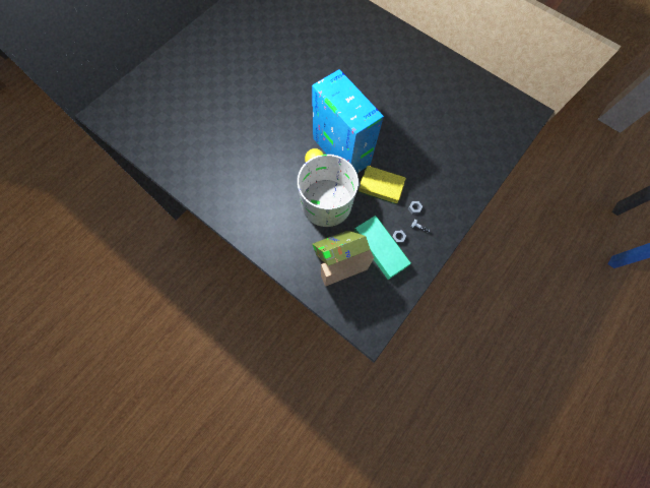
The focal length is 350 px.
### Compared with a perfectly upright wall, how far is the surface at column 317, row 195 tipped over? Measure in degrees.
90 degrees.

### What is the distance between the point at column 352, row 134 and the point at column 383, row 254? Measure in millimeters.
309 millimetres.

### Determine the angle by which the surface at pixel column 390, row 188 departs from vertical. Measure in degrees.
90 degrees.

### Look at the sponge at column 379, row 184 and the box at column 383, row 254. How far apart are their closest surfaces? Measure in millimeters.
67 millimetres.

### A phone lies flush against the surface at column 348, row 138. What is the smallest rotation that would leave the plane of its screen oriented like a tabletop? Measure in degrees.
90 degrees.

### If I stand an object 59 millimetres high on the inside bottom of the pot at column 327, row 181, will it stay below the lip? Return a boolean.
True

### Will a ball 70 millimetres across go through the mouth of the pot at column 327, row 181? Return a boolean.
True

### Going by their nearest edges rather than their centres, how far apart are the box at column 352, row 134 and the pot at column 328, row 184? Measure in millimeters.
22 millimetres.

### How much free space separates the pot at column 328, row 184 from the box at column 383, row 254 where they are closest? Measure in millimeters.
42 millimetres.

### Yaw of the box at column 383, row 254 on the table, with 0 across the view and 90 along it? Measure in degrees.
57 degrees.

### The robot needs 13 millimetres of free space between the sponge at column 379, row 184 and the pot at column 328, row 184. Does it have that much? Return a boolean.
True

